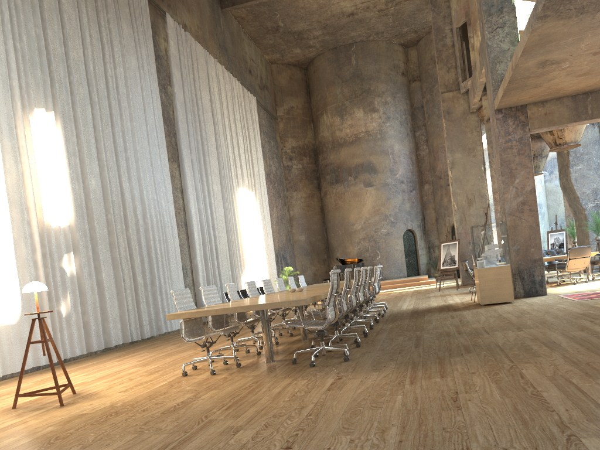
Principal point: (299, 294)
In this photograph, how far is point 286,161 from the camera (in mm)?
25557

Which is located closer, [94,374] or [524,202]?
[94,374]

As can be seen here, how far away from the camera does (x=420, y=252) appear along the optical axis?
82.3 ft

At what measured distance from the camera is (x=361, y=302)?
8.55m

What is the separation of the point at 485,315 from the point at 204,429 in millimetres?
5982

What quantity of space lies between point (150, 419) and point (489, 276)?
7543 mm

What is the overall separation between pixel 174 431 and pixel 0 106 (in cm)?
699

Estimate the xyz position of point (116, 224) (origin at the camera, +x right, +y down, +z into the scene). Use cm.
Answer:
(-383, -146, 1077)

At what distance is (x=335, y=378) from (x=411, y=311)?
6.12m

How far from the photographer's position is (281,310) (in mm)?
8475

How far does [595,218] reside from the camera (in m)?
15.4

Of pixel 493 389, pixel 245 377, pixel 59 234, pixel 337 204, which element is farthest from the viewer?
pixel 337 204

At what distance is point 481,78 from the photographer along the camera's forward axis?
1386 centimetres

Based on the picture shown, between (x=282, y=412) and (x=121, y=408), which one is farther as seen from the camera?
(x=121, y=408)

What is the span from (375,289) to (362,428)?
7803 mm

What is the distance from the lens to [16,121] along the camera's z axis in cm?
839

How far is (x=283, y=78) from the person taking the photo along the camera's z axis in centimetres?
2555

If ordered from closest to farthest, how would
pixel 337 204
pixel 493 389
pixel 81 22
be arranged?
pixel 493 389
pixel 81 22
pixel 337 204

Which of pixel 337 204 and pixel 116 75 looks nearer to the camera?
pixel 116 75

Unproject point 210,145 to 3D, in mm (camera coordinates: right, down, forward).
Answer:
(-2808, -4683, 16182)

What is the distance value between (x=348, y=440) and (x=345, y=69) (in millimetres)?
24241

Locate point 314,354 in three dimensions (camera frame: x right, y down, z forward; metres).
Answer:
(0.16, 0.66, 5.64)

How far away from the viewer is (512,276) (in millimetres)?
10549
